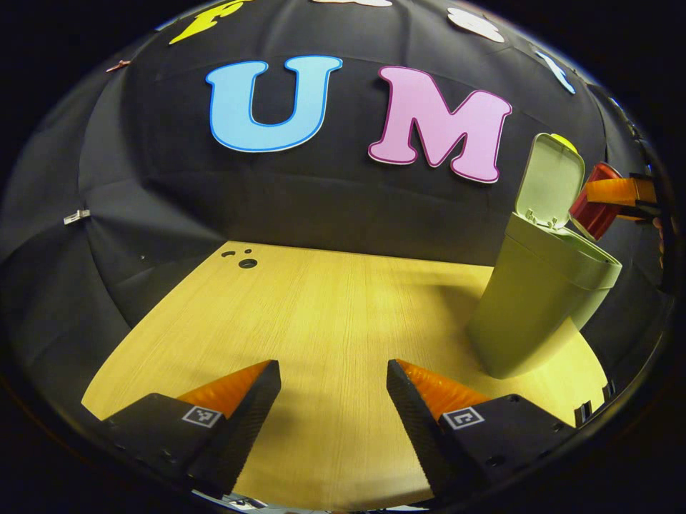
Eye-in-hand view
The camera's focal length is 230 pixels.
Please tell me the depth of point x=221, y=160 as seen from the camera.

47.0 cm.

The wooden desktop at x=331, y=321: less than 80 cm from camera?

Yes.

What's the depth to point x=416, y=324?

45.0 cm.

camera to point x=248, y=425 distance pls

7.5 cm.

Distance of point x=342, y=320 from the lens?

44.3 cm.

